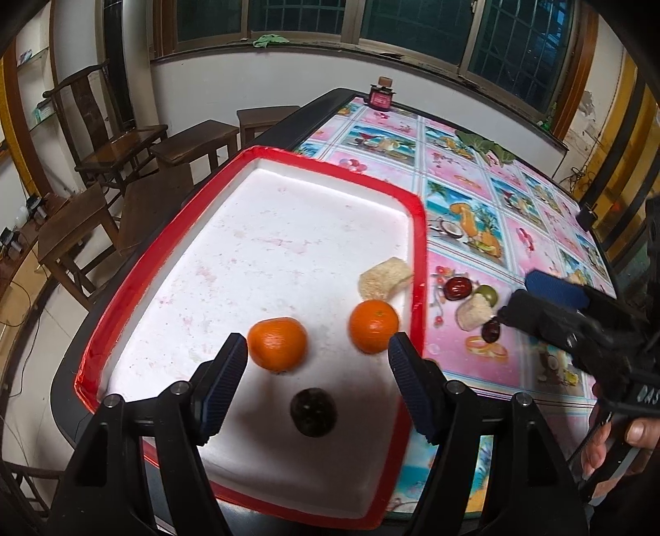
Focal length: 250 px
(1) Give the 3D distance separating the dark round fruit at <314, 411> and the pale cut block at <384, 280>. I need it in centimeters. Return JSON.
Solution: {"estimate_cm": 10.2}
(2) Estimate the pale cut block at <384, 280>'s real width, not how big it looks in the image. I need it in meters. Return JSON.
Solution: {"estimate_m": 0.027}
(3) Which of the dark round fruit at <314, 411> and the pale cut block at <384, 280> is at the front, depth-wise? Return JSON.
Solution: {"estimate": "dark round fruit"}
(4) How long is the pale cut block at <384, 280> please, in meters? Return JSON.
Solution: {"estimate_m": 0.045}
